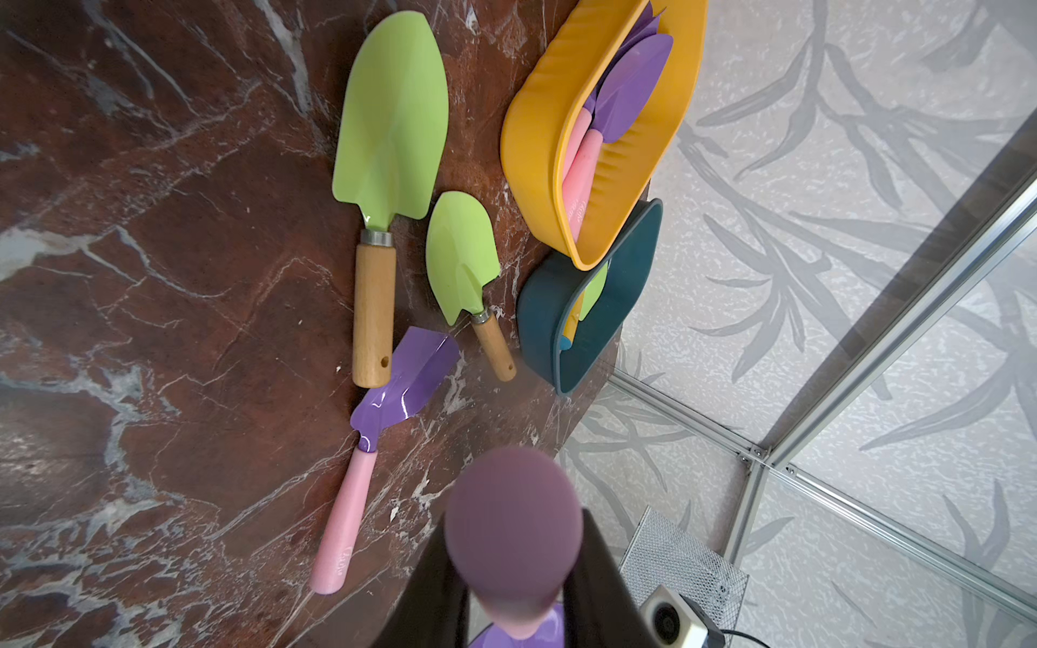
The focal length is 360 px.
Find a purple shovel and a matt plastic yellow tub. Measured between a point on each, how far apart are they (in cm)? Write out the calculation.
Purple shovel: pixel (426, 354), depth ≈ 27.9 cm
Matt plastic yellow tub: pixel (552, 95), depth ≈ 24.0 cm
Difference in the image plane ≈ 18.8 cm
Depth difference = 27.9 − 24.0 = 3.9 cm
Distance = √(difference in the image plane² + depth difference²) = √(18.8² + 3.9²) = 19.2 cm
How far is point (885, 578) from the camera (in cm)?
71.0
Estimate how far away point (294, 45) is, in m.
0.155
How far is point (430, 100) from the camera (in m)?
0.213
